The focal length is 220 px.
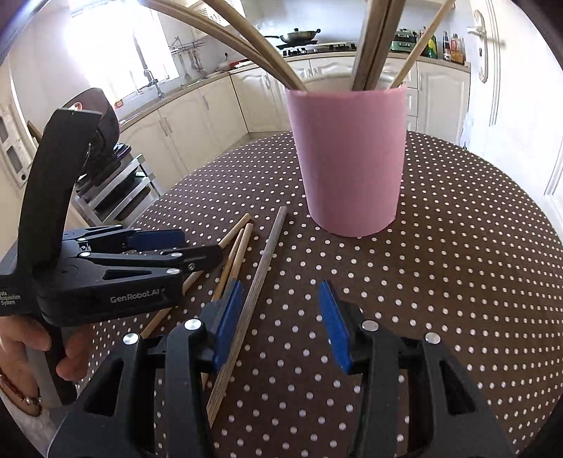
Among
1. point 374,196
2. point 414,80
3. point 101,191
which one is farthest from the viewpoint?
point 414,80

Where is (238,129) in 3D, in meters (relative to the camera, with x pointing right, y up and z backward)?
(-0.378, 0.969, -1.885)

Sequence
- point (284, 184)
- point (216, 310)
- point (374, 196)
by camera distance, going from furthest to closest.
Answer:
point (284, 184)
point (374, 196)
point (216, 310)

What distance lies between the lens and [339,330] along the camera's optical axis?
0.079 meters

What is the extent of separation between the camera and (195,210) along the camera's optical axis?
9.27 inches

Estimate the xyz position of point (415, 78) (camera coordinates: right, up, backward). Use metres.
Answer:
(0.914, 1.026, -0.963)

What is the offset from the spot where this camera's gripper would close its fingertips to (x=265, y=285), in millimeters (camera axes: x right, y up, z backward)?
(-11, -2, -24)

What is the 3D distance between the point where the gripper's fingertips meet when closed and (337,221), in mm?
73

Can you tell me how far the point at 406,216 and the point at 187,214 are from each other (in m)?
0.227

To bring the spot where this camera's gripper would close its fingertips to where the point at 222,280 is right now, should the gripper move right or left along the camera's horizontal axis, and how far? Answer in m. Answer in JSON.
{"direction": "left", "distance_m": 0.042}

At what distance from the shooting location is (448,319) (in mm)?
103

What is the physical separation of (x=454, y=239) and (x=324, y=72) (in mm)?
1631

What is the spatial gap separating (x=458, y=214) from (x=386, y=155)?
0.377ft

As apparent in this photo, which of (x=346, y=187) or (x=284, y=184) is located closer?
(x=346, y=187)

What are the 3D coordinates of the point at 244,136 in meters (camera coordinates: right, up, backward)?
(-0.338, 0.931, -1.973)

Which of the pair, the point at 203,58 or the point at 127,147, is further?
the point at 203,58

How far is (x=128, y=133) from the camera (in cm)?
101.8

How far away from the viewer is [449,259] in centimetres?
13.1

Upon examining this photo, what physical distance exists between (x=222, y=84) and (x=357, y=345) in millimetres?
2055

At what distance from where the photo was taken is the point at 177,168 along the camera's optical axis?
1.431 metres

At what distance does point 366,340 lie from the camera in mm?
68

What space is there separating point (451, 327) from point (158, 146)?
1.604 m

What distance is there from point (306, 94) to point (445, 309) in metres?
0.162

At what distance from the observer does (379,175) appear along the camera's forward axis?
0.129 meters

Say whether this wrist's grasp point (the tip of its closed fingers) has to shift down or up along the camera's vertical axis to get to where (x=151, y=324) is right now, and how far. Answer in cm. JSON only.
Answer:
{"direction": "down", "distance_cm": 3.2}

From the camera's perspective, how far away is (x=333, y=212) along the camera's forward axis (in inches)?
6.36

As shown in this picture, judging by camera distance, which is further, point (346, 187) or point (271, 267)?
point (271, 267)
